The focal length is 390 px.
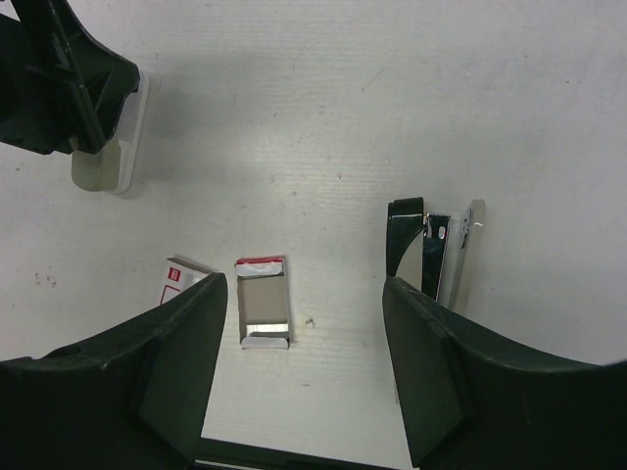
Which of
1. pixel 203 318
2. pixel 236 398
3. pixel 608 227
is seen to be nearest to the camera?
pixel 203 318

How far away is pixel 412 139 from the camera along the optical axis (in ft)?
0.947

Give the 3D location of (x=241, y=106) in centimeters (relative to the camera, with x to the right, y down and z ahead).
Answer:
(-5.6, -10.2, 30.8)

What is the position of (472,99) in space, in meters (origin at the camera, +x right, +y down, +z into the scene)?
(0.119, -0.099, 0.282)

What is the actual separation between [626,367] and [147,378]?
0.077 metres

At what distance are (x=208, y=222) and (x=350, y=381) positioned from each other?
0.552ft

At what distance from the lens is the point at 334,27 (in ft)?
0.974

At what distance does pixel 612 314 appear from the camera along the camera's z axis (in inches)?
10.60

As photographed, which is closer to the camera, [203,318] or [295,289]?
[203,318]

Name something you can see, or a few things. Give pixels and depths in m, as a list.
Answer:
- red-and-white box sleeve (178,279): 0.306 m
- stapler (438,257): 0.262 m
- small open cardboard tray (263,306): 0.305 m
- bar (101,169): 0.292 m

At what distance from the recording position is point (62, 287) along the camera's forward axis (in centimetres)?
33.4

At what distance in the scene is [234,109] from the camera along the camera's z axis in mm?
309

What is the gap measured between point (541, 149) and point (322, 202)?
0.163 meters

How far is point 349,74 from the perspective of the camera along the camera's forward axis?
295 millimetres

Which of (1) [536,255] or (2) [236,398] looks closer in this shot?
(1) [536,255]

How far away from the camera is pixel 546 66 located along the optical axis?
0.900 feet

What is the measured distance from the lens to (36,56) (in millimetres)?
195

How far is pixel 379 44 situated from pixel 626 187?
0.204 metres
